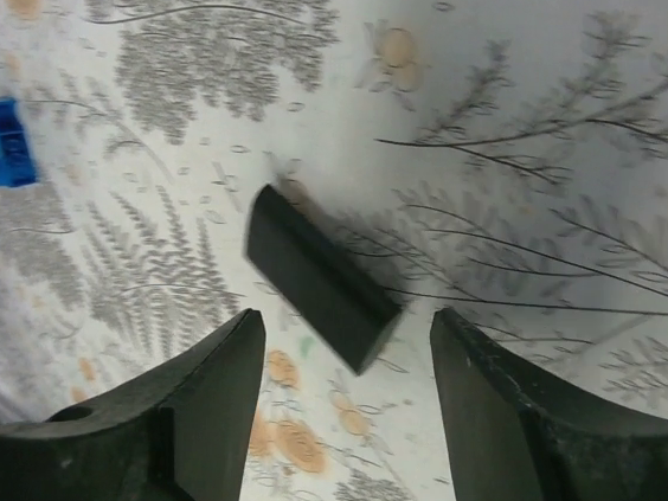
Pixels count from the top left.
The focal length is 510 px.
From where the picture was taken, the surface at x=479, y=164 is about 13 cm away.
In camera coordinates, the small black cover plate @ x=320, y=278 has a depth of 17 cm.
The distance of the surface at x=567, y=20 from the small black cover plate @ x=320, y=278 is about 10 cm.
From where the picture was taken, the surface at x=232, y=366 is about 11 cm away.
